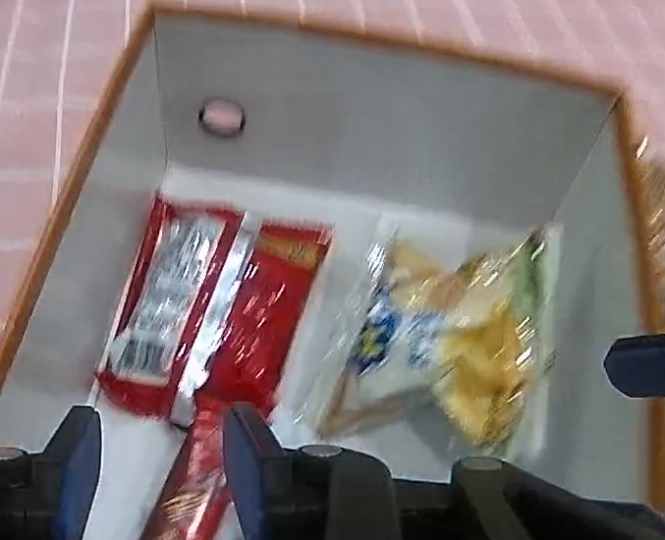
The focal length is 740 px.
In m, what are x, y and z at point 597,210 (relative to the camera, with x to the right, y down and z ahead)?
(0.119, -0.025, 0.311)

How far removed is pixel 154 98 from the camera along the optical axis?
323 mm

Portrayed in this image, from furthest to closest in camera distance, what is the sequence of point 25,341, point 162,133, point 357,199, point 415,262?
point 357,199, point 162,133, point 415,262, point 25,341

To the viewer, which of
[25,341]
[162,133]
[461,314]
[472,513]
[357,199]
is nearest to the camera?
[472,513]

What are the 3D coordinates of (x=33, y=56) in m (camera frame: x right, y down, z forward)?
(-0.181, -0.134, 0.412)

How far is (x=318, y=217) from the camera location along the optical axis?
0.38 meters

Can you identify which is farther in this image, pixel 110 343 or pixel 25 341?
pixel 110 343

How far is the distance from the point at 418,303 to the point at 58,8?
318mm

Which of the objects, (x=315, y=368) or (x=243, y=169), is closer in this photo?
(x=315, y=368)

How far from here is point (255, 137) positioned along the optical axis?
1.161 ft

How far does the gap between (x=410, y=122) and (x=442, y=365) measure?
11.8cm

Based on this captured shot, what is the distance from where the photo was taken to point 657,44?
0.50 meters

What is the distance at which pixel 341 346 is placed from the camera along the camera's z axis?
31.1 cm

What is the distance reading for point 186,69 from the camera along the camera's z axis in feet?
1.04

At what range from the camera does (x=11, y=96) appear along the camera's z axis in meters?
0.39

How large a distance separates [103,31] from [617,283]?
0.34 meters

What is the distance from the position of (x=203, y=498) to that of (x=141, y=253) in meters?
0.12

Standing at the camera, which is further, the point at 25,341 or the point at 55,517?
the point at 25,341

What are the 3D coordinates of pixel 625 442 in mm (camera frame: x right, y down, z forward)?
(106, 60, 241)

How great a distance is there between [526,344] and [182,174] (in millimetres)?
197

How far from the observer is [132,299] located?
324mm

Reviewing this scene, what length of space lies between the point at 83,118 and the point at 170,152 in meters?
0.07

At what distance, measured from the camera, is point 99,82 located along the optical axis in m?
0.41
